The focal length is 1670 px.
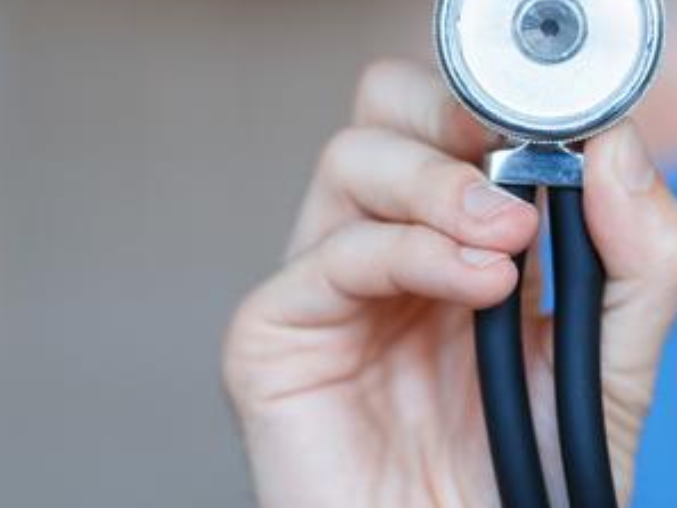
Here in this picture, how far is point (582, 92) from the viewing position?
33 cm

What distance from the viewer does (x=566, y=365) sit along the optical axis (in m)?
0.34

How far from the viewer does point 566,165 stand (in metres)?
0.35

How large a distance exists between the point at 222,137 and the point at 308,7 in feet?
0.53

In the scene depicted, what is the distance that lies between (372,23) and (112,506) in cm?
59

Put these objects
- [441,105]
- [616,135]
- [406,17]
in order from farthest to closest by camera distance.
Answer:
[406,17] > [441,105] > [616,135]

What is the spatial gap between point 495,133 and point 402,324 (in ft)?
0.36

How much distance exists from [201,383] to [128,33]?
38 centimetres

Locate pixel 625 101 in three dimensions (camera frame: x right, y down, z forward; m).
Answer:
(0.06, -0.03, 0.33)

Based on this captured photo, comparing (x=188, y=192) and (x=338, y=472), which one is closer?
(x=338, y=472)

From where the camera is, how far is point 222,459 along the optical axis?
5.84ft

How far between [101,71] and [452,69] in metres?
1.49

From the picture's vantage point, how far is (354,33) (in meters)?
1.75

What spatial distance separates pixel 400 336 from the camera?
0.45 metres

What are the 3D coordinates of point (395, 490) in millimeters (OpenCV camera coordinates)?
(15, 63, 443)

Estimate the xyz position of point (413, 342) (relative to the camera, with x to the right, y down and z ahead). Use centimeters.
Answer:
(2, 2, 45)

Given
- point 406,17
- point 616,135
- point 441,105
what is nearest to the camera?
point 616,135

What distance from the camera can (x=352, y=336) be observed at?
1.43 ft

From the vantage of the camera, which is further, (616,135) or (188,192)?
(188,192)

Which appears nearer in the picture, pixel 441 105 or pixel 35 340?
pixel 441 105

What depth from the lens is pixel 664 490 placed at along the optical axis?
63cm

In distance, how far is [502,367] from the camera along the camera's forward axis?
13.6 inches

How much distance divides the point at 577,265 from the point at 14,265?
1524 mm
